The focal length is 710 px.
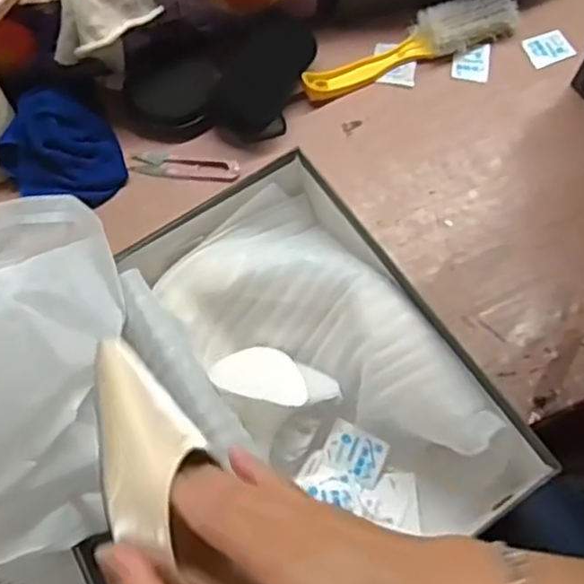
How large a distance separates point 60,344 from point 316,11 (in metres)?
0.43

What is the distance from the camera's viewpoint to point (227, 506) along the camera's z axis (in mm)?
376

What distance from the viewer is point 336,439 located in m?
0.56

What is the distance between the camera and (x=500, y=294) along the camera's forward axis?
611mm

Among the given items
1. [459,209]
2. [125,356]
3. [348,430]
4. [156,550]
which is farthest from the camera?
[459,209]

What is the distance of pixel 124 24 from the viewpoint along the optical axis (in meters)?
0.57

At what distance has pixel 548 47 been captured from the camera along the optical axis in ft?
2.27

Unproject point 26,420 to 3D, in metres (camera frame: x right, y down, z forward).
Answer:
(-0.164, 0.077, 0.447)

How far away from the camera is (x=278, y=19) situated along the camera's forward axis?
26.80 inches

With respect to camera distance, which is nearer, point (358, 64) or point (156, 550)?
point (156, 550)

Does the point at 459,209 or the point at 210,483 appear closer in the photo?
the point at 210,483

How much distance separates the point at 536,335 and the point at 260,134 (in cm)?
30.0

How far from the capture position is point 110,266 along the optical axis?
507mm

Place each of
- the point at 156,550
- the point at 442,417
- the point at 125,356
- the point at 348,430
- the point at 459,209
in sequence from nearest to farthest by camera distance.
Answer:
the point at 156,550, the point at 125,356, the point at 442,417, the point at 348,430, the point at 459,209

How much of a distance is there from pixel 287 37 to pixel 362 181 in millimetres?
157

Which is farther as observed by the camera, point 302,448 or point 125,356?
point 302,448

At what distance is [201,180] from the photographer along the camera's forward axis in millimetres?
653

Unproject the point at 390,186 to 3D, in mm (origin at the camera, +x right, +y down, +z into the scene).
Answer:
(90, -100, 655)

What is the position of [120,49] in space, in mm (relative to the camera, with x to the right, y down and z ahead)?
(-160, -226, 632)

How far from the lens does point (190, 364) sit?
500mm

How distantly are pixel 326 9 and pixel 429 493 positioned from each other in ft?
1.47

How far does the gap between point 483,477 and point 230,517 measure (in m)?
0.26

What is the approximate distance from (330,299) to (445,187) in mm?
185
